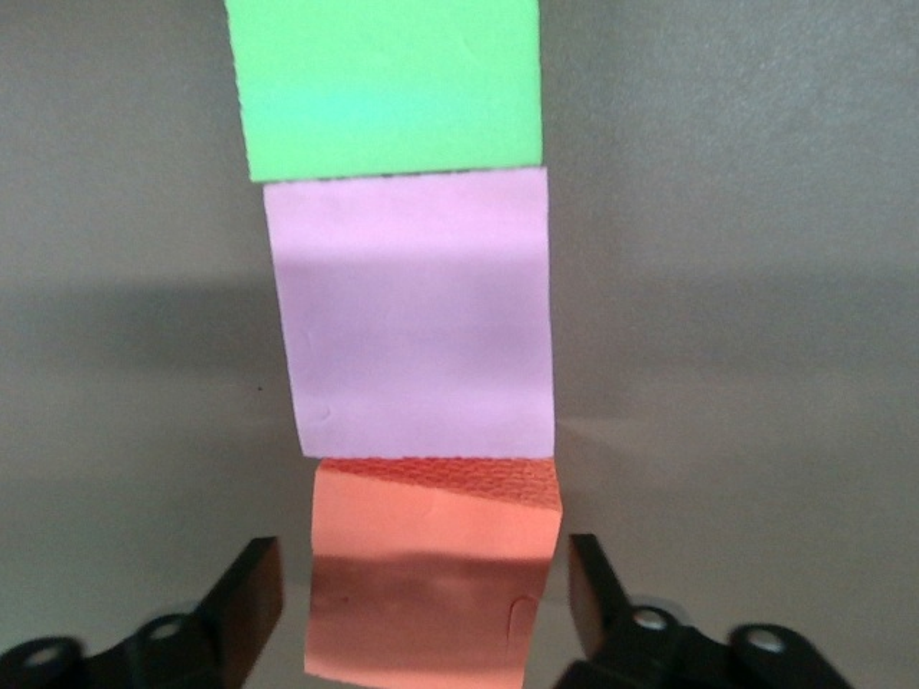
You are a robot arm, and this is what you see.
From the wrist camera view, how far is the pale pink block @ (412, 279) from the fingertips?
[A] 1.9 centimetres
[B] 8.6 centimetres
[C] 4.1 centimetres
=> B
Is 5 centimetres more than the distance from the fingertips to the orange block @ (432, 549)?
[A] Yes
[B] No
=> A
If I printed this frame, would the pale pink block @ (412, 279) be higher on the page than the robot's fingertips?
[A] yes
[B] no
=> A
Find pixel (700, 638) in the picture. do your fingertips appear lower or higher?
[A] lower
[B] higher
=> B
